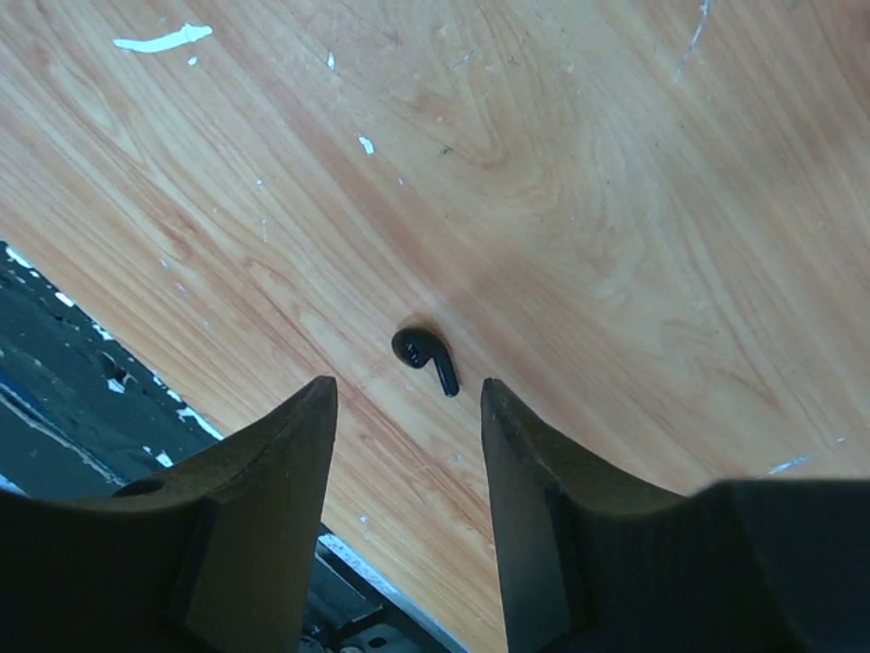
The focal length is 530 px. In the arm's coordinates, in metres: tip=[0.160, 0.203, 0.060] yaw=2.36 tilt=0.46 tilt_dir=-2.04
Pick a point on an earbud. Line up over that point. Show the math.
Earbud: at (415, 346)
Where the gripper would land: (433, 321)
Error right in the picture ~ -0.005 m
Error up in the picture ~ -0.008 m
Picture right, in the arm's axes = (cos(yaw), sin(yaw)) = (cos(2.36), sin(2.36)) = (-0.710, 0.704)
Picture up, in the arm's axes = (-sin(yaw), cos(yaw)) = (-0.704, -0.710)
Move = error right * picture right + error up * picture up = -0.005 * (-0.710, 0.704) + (-0.008) * (-0.704, -0.710) = (0.009, 0.002) m
Target = tip + move = (0.160, 0.203) + (0.009, 0.002) = (0.169, 0.205) m
Distance to move = sqrt(0.009**2 + 0.002**2) = 0.009 m
Lined up to begin with (within 0.02 m)? 0.009 < 0.02, so yes
